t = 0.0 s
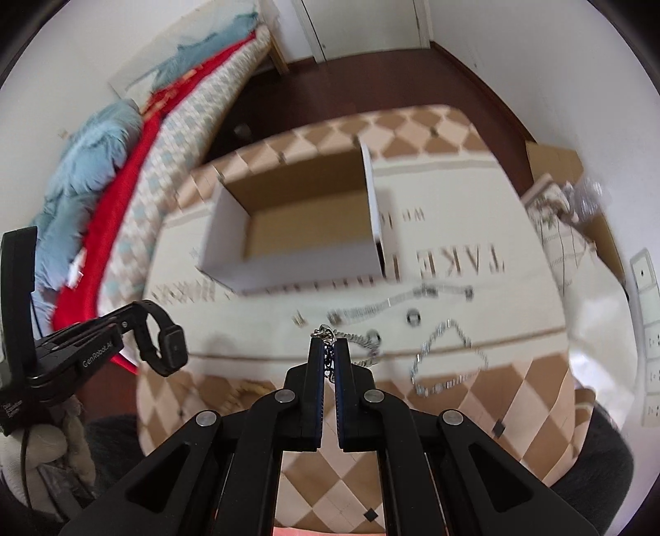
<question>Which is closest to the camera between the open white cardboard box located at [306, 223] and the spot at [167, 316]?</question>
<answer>The spot at [167, 316].</answer>
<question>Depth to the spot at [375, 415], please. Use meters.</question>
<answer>0.071 m.</answer>
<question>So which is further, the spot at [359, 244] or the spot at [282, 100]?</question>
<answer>The spot at [282, 100].</answer>
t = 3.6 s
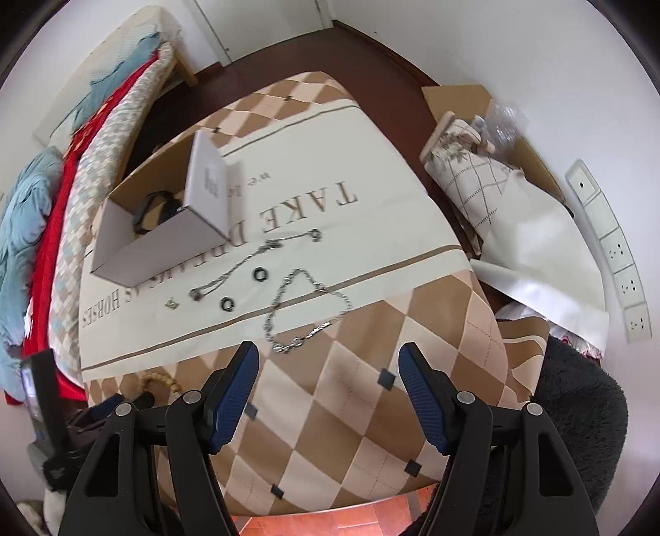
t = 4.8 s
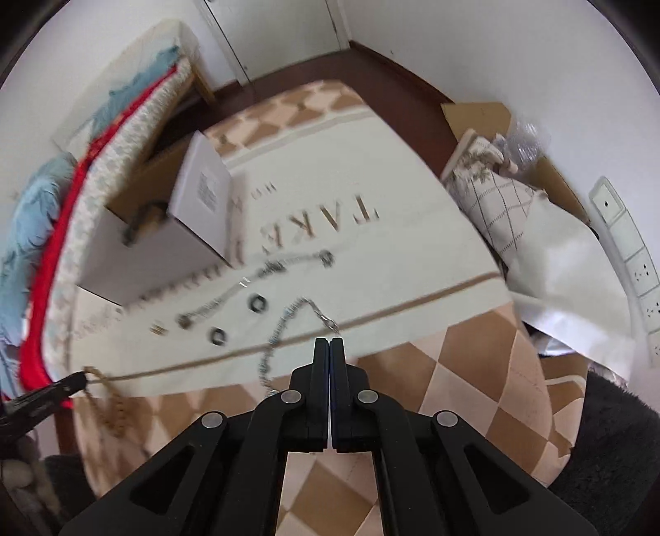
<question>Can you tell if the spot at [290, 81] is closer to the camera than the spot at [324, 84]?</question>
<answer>No.</answer>
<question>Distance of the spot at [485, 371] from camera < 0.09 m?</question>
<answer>No.</answer>
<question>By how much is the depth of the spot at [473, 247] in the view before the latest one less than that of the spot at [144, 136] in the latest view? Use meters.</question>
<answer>0.114 m.</answer>
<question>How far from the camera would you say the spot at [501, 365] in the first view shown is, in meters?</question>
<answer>0.188 m.</answer>
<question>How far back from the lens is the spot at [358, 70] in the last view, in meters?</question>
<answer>1.168 m.</answer>
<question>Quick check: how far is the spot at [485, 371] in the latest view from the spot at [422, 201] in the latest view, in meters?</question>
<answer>0.135 m.</answer>
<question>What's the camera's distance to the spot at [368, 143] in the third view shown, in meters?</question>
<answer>0.229 m.</answer>
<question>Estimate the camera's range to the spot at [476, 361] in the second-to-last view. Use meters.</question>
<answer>0.169 m.</answer>
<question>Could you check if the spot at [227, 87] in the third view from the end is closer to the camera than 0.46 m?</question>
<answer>No.</answer>
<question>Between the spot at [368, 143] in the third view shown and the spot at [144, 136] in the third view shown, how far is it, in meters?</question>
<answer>0.922 m.</answer>
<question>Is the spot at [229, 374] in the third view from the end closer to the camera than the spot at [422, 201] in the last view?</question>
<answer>No.</answer>
